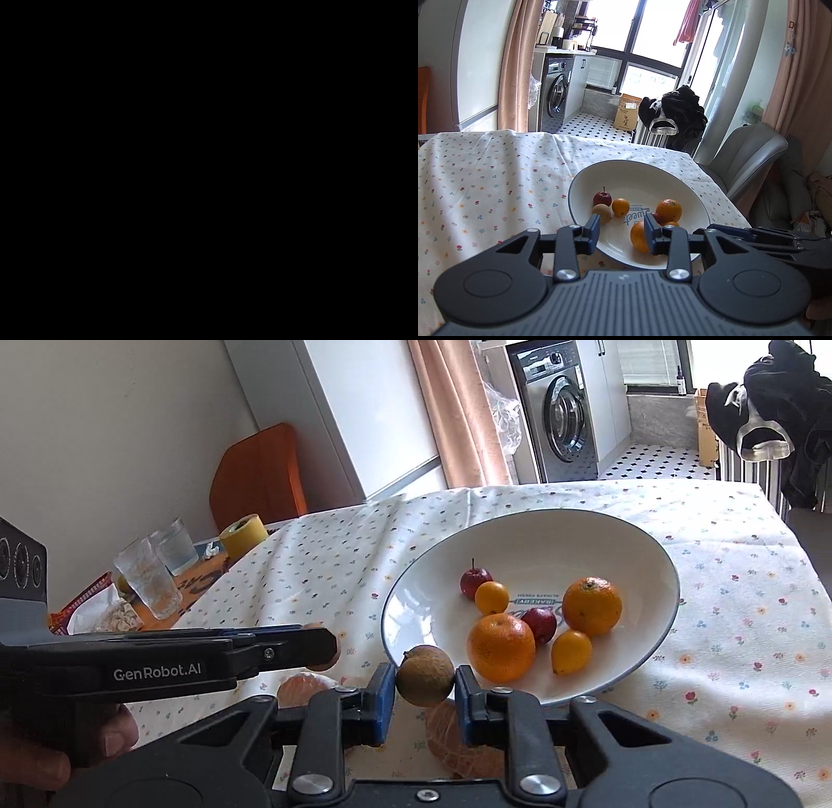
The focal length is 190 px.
Q: How far into the scene is the white plate located at [637, 165], counting from the camera (mm)? Digits only.
A: 343
Q: The grey chair located at [749, 155] — depth (mm)? Digits only.
A: 946
Q: How far does the camera sit from the point at [605, 304] (mm)? Digits only.
A: 45
